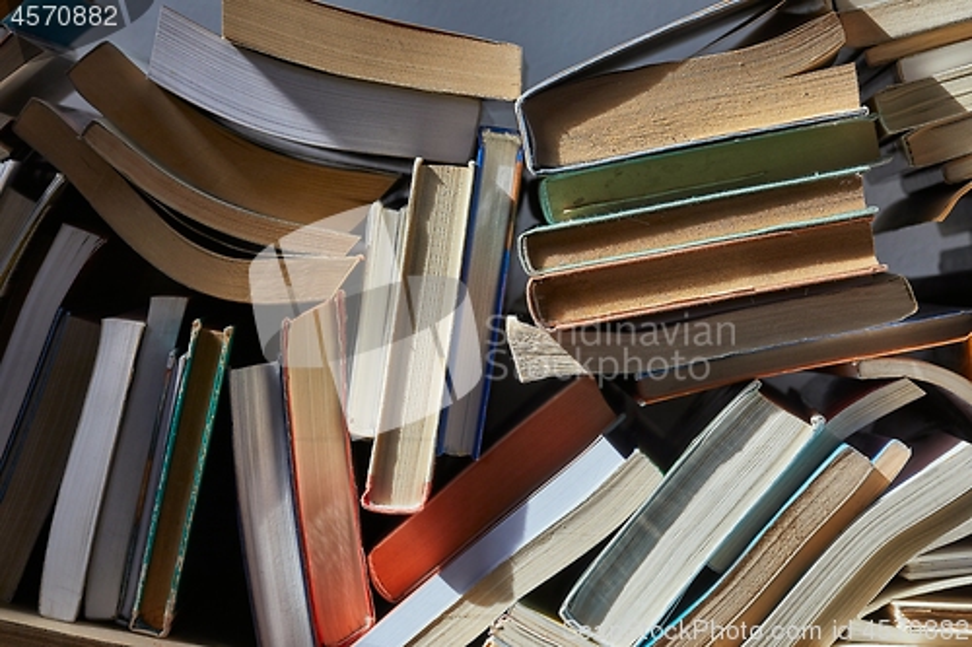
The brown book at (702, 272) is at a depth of 61cm.
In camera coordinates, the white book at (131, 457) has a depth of 65cm.
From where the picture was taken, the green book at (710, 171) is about 61cm away.
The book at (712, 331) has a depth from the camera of 62cm.
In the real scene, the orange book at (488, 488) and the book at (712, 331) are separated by 16cm, point to point.
